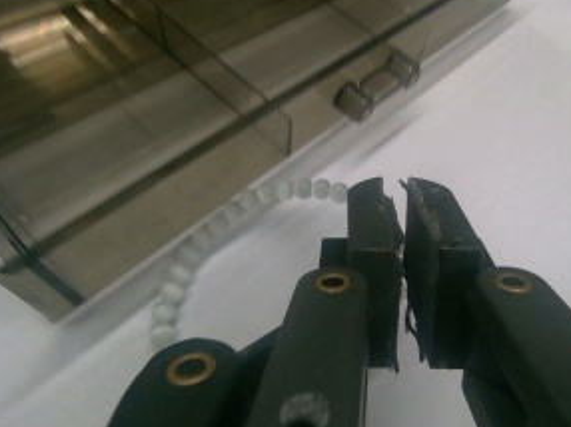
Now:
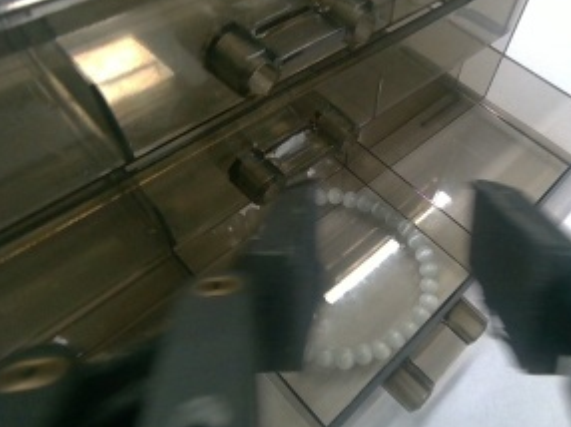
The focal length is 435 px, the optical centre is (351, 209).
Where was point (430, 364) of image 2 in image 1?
[371, 88]
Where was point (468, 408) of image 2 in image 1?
[404, 148]
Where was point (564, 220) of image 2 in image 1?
[491, 39]
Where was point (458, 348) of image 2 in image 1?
[393, 84]
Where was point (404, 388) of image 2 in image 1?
[349, 99]
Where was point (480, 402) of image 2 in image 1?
[414, 145]
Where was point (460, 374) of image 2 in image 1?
[399, 128]
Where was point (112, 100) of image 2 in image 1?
out of view
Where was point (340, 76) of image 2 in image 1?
out of view
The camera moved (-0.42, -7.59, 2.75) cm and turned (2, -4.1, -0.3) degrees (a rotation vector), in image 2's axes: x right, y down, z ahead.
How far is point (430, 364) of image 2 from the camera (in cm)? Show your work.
Same point in image 1: (371, 88)
Lens distortion: small
Without the rotation = (371, 88) rotated by (-2, 4.1, 0.3) degrees = (403, 104)
Shift in y = 104 - 364 = -260 px
Pixels from centre = 104 - 209 = -105 px
Depth = (focal length × move down - pixels from centre × move ahead) / shift = (435 × (-7.59) - (-105) × 2.75) / (-260) = (-3301.65 - (-288.75)) / (-260) = -3012.9 / (-260) = 11.6 cm
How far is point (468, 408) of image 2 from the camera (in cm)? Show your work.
Same point in image 1: (404, 148)
Lens distortion: small
Without the rotation = (404, 148) rotated by (-2, 4.1, 0.3) degrees = (436, 163)
Shift in y = 163 - 408 = -245 px
Pixels from centre = 163 - 209 = -46 px
Depth = (focal length × move down - pixels from centre × move ahead) / shift = (435 × (-7.59) - (-46) × 2.75) / (-245) = (-3301.65 - (-126.5)) / (-245) = -3175.15 / (-245) = 13.0 cm
